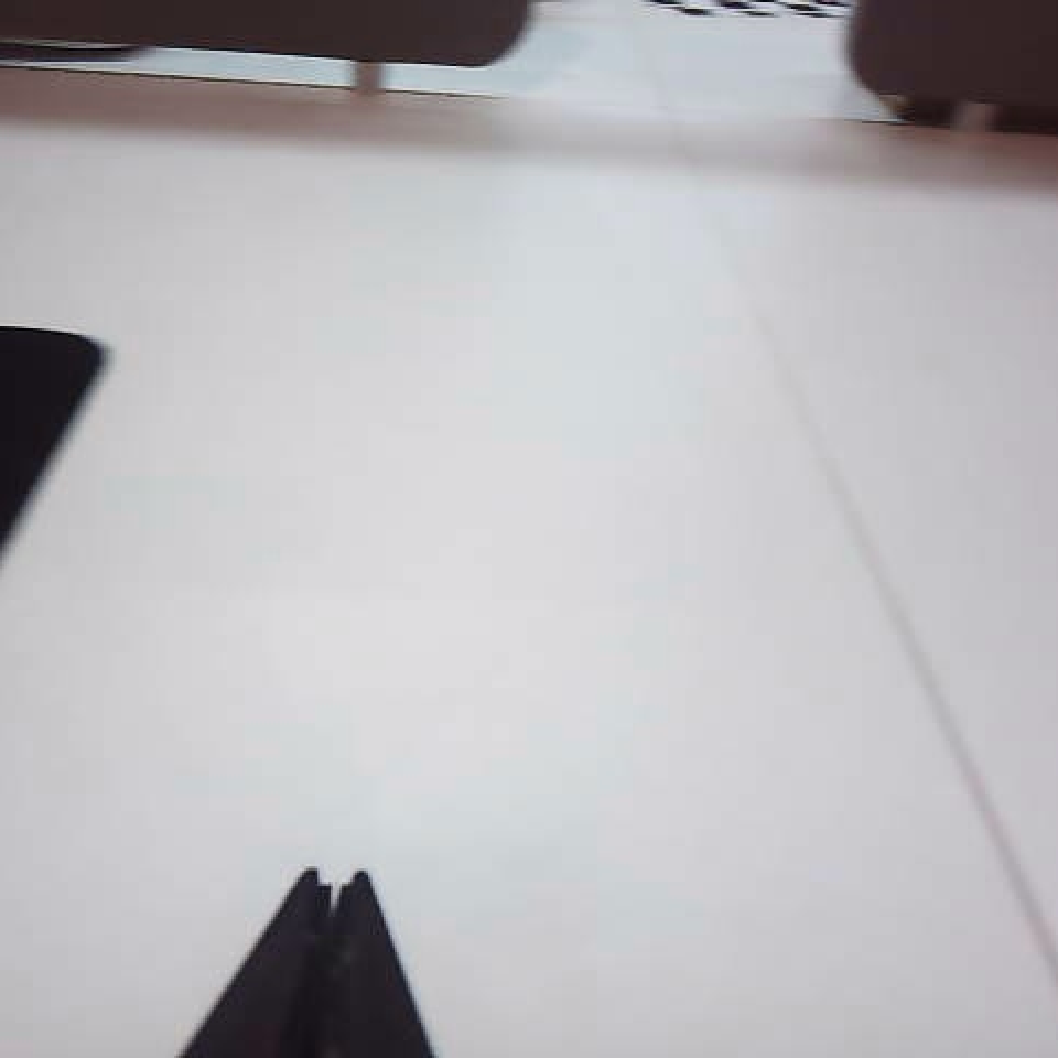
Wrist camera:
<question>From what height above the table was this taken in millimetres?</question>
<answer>206 millimeters</answer>
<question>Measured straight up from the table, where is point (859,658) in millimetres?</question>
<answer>0 millimeters</answer>
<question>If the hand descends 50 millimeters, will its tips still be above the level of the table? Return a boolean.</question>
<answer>true</answer>
